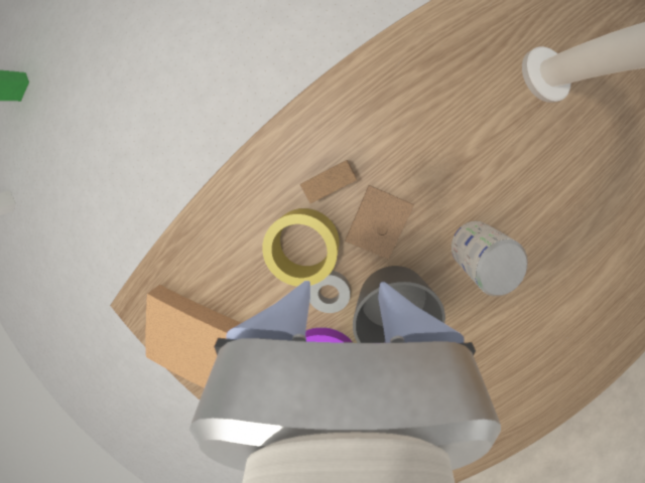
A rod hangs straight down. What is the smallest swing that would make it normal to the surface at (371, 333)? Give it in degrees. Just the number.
83

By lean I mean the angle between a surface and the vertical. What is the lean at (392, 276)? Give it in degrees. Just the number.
6

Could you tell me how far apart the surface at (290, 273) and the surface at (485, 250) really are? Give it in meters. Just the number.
0.258

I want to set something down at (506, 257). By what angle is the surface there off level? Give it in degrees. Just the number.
0

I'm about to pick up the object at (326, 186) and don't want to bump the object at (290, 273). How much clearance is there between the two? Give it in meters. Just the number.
0.016

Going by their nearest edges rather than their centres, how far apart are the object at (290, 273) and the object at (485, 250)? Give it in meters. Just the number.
0.168

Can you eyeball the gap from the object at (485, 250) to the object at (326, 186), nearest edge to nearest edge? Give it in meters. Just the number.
0.166

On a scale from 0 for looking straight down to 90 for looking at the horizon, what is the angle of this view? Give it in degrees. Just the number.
17

